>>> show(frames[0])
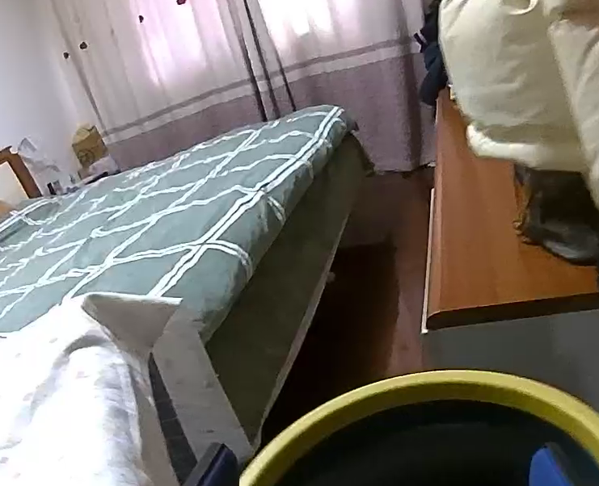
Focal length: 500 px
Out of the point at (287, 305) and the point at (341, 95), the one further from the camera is the point at (341, 95).
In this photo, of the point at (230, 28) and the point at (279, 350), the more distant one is the point at (230, 28).
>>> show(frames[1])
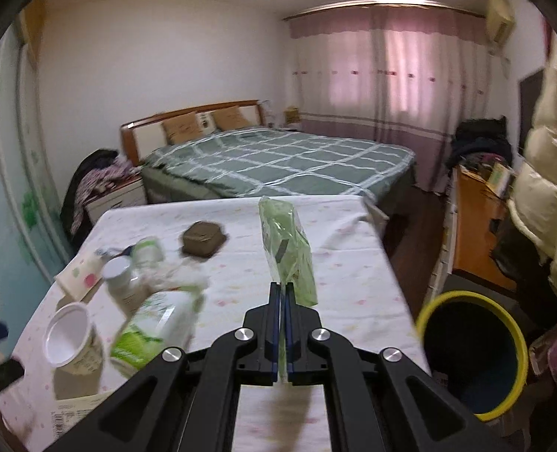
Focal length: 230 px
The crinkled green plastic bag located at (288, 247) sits 0.13 m from the camera.
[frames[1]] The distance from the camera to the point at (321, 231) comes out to 0.37 m.
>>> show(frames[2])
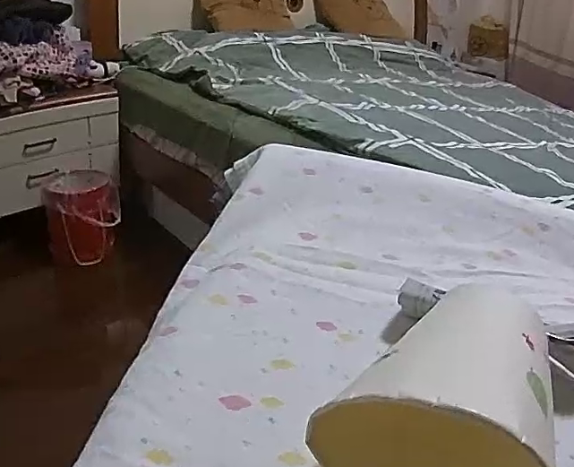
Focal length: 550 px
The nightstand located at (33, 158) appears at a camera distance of 1.68 m.
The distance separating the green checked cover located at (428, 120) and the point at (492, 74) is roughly 2.09 m.
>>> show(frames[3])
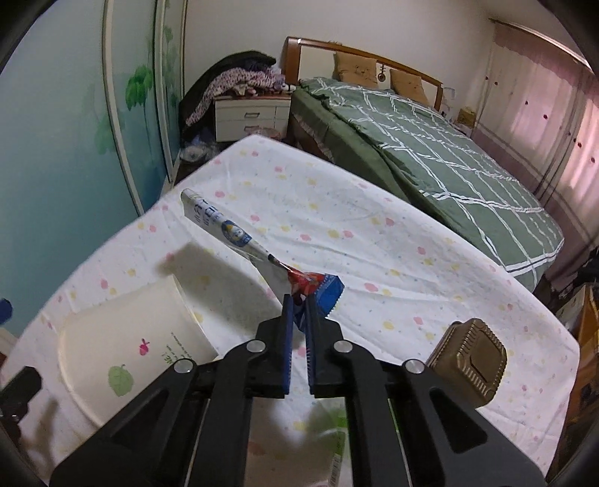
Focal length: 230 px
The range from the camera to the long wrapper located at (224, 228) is 0.14 m.
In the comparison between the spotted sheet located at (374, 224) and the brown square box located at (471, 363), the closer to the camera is the brown square box.
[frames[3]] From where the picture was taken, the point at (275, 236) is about 0.20 m away.
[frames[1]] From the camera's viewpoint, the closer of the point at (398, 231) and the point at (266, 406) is the point at (266, 406).
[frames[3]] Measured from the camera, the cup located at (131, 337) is 0.08 m away.
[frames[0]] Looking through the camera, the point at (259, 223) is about 1.17 m away.
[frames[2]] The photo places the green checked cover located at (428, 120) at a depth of 1.50 m.
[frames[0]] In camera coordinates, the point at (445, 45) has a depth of 0.33 m.
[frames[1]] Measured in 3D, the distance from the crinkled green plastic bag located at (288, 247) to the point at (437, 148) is 2.84 m.
